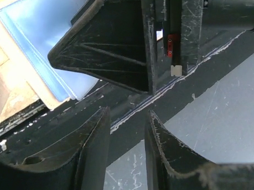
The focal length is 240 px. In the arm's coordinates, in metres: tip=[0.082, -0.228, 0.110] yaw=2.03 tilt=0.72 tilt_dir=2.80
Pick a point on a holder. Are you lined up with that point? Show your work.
Holder: pixel (45, 22)
Going straight down, the gripper lands at: (73, 67)
Offset right in the image: about -0.023 m
Offset up in the image: about 0.045 m
Image right, in the arm's axes = (cos(yaw), sin(yaw)) = (cos(2.03), sin(2.03)) = (-0.443, 0.896)
Image up, in the arm's axes = (-sin(yaw), cos(yaw)) = (-0.896, -0.443)
Move = offset right * image right + offset up * image up = -0.023 * (-0.443, 0.896) + 0.045 * (-0.896, -0.443) = (-0.030, -0.041) m
Target = tip + move = (0.082, -0.228) + (-0.030, -0.041) = (0.052, -0.269) m
Length of the move = sqrt((-0.030)^2 + (-0.041)^2) = 0.051 m
Lined up (within 0.02 m)? 0.051 >= 0.02, so no
